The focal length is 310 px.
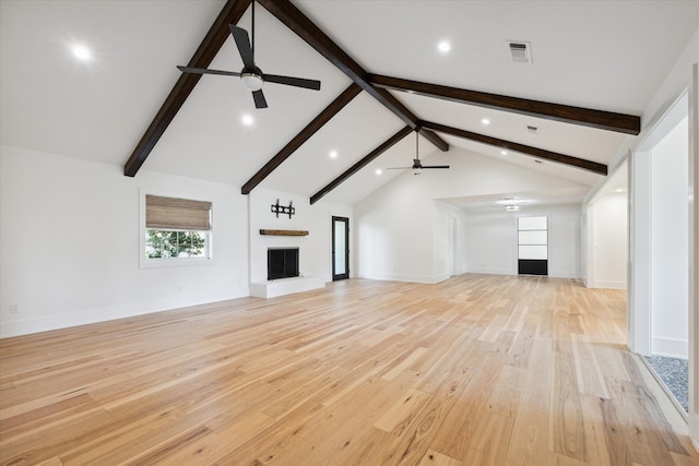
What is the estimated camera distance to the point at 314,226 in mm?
9078

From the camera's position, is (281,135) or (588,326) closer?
(588,326)

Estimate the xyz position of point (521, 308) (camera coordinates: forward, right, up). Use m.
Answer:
(5.68, 3.18, -1.39)

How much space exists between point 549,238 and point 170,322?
1073 centimetres

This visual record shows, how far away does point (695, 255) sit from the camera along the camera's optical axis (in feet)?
6.49

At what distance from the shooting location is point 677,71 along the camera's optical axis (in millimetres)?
2264

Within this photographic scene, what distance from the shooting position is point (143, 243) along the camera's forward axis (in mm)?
5355

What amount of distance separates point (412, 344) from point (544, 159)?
452 centimetres

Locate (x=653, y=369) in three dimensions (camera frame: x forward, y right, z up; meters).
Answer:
(2.99, 2.96, -1.33)

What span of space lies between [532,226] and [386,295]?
21.4 ft

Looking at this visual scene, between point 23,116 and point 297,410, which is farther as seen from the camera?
point 23,116

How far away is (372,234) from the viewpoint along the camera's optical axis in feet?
32.8

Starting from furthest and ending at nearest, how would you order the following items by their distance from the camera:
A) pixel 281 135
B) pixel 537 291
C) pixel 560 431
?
pixel 537 291, pixel 281 135, pixel 560 431

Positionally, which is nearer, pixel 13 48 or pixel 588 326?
pixel 13 48

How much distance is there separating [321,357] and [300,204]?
229 inches

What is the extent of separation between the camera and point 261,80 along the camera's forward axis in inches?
121

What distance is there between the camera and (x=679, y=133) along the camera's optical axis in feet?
11.1

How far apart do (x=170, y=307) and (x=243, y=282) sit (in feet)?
5.31

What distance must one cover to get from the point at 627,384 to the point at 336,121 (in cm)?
552

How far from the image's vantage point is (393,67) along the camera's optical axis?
417 centimetres

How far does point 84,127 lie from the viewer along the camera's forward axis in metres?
4.20

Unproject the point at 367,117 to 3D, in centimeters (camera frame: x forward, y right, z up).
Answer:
(618, 36, 232)

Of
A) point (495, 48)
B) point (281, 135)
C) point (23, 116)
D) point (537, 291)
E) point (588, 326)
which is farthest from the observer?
point (537, 291)
